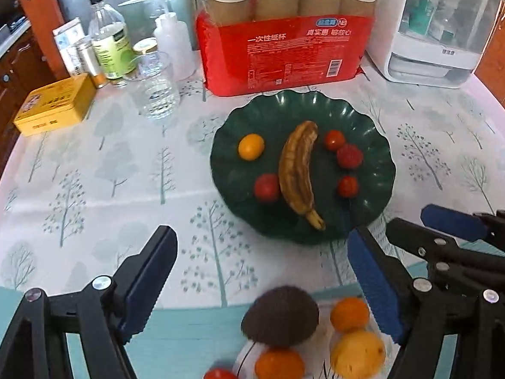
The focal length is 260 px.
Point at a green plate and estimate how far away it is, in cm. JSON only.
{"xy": [271, 117], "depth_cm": 38.8}
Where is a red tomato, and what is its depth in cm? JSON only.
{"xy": [350, 157], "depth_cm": 32.5}
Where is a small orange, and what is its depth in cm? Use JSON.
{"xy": [278, 369], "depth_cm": 17.9}
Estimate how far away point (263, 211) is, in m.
0.299
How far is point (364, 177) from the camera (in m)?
0.326
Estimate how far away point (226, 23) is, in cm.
30.8
